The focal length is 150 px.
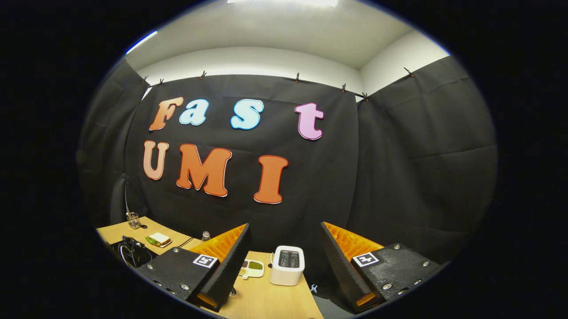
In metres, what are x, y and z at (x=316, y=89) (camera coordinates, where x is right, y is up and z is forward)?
(0.236, 0.630, 0.805)

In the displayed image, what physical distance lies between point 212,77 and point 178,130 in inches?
19.75

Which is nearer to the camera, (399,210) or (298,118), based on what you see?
(399,210)

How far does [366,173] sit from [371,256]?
0.871m

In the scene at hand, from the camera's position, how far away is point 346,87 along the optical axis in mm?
846

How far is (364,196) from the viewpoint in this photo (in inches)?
30.61

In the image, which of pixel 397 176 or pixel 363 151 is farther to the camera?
pixel 363 151

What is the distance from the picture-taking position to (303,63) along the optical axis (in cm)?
134.9

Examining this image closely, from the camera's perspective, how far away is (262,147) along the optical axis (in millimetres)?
799

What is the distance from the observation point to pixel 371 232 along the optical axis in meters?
0.669

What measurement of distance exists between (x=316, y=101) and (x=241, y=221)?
959mm

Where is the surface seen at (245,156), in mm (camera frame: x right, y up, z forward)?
(-194, 107, 795)

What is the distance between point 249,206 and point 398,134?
99.1 centimetres

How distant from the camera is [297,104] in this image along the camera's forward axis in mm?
790

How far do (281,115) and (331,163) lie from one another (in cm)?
42.9

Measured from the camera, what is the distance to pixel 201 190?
0.794m

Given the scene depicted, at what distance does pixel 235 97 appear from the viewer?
2.509ft

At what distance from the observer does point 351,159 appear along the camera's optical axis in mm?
801

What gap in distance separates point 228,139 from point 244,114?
19.2cm

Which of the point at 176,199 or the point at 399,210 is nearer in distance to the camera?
the point at 399,210

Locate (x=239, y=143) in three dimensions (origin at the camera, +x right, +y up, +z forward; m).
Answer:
(-0.228, 0.190, 0.784)
